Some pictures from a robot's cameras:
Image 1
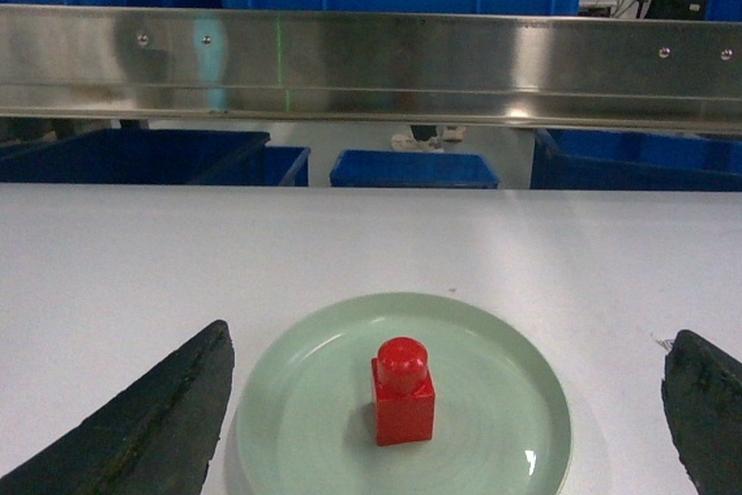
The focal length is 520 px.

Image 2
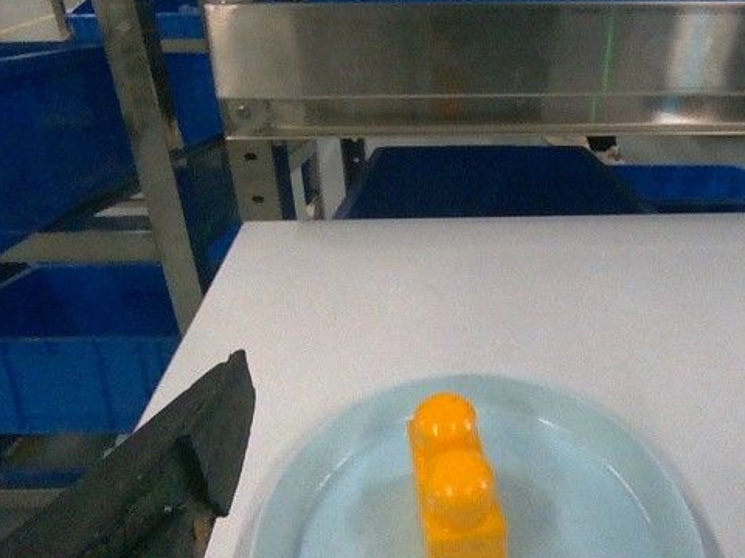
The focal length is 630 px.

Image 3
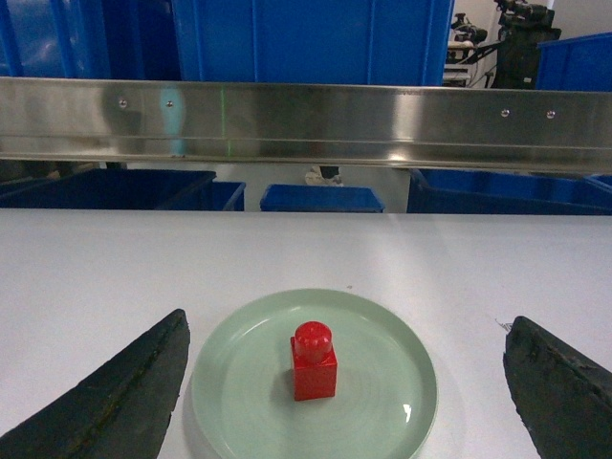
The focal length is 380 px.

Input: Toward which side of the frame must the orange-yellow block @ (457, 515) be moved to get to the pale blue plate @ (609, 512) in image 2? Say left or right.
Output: right
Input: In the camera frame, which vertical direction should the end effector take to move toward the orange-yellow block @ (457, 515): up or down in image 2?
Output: down
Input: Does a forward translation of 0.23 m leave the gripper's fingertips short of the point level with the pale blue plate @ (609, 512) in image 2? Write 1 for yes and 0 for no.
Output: 0
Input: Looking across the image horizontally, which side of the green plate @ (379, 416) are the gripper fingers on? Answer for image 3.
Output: left
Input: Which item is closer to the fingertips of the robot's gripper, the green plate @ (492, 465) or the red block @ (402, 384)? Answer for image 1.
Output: red block
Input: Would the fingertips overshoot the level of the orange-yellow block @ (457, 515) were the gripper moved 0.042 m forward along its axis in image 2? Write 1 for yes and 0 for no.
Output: 0
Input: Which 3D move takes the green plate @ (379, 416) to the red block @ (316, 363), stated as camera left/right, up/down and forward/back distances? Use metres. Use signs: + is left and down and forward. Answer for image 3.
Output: 0.046, -0.040, -0.005
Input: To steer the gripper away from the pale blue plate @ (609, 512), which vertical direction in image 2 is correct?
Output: up
